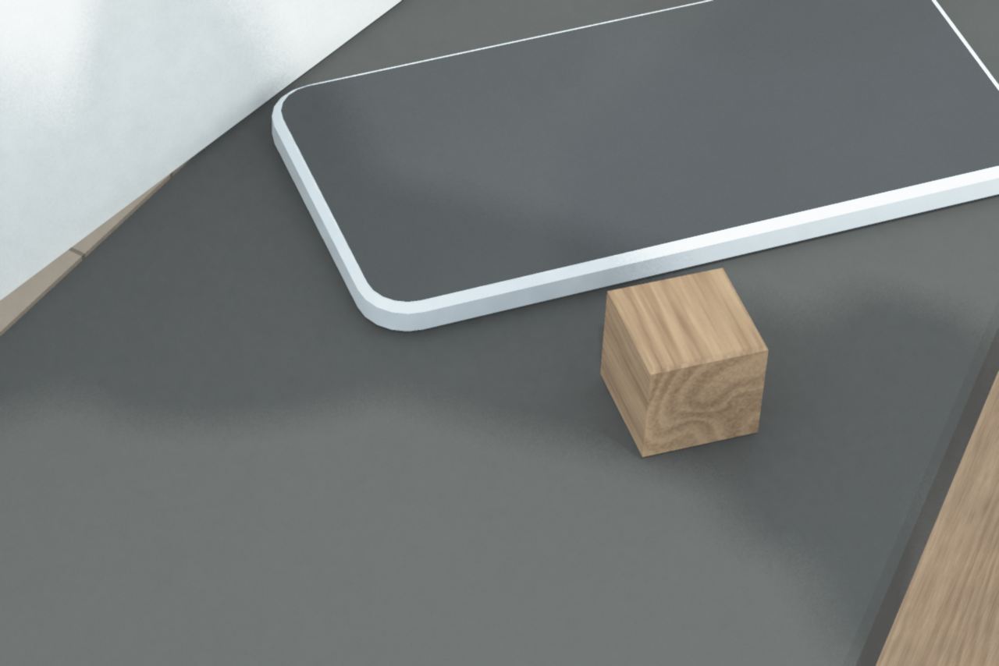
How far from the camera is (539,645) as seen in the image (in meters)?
0.660

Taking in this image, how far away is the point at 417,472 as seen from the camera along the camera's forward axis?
69.2 centimetres

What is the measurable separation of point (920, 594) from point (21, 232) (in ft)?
4.223

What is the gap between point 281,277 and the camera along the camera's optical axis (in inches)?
28.80

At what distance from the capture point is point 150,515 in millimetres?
681

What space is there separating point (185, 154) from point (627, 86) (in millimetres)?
99

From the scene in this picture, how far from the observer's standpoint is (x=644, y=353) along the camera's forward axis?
683mm

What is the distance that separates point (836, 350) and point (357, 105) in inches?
4.76

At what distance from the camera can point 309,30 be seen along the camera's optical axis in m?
0.772

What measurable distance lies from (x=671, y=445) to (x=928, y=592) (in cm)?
127.5

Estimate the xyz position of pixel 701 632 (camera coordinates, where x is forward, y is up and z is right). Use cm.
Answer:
(66.4, -5.8, 3.9)

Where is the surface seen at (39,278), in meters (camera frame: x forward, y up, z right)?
(0.726, 0.011, -0.097)

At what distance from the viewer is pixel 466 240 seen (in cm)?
73.0

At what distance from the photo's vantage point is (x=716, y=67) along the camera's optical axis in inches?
30.50

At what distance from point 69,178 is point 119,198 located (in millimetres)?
21

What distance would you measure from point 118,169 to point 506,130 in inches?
3.38

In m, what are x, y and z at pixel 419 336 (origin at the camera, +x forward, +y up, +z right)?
(0.720, -0.001, -0.017)

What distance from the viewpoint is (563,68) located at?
2.534 feet
